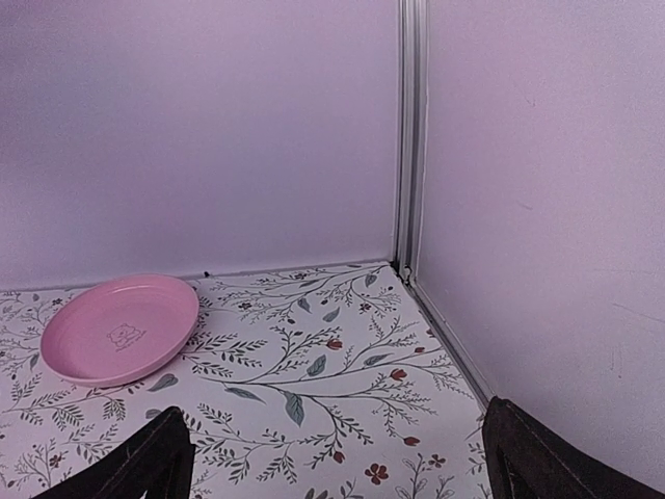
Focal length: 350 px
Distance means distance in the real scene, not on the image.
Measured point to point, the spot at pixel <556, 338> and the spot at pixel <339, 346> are 8.1 inches apart.
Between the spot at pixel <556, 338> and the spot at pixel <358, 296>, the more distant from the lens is the spot at pixel <358, 296>.
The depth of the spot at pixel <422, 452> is 9.0 inches.
